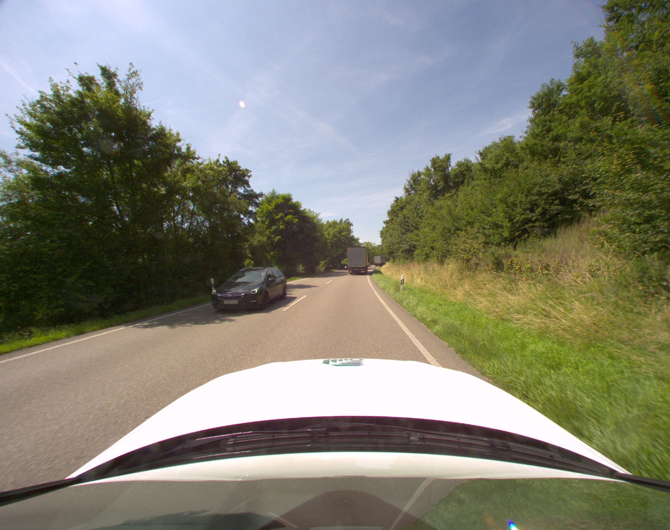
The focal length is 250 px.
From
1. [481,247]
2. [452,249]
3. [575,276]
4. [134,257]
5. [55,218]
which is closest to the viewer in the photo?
[575,276]

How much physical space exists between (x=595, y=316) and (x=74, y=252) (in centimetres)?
1340

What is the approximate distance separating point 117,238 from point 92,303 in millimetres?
2714

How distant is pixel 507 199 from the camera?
13.1m

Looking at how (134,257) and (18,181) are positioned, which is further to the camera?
(134,257)

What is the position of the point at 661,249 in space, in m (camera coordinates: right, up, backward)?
(6.45, 0.28, -5.03)

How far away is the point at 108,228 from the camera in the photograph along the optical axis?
380 inches

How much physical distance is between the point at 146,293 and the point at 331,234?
51679mm

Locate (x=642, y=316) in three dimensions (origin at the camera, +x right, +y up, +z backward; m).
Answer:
(4.43, -0.76, -3.66)

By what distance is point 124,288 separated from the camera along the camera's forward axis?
9.49m

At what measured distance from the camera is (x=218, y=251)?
54.1ft

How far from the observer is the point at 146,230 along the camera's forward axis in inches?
436

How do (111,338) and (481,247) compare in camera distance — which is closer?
(111,338)

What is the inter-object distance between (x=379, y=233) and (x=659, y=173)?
56.7 m

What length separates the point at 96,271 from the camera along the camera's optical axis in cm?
900

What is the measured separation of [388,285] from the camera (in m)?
15.3

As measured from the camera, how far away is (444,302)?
8.04 m

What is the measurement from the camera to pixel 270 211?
111ft

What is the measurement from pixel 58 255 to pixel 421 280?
50.3 feet

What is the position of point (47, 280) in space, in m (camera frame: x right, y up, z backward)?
(-8.52, -0.48, -7.31)

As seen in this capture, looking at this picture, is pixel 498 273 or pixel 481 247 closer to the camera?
pixel 498 273

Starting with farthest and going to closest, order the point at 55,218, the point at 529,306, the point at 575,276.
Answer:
the point at 55,218, the point at 575,276, the point at 529,306

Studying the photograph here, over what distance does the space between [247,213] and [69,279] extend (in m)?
12.2
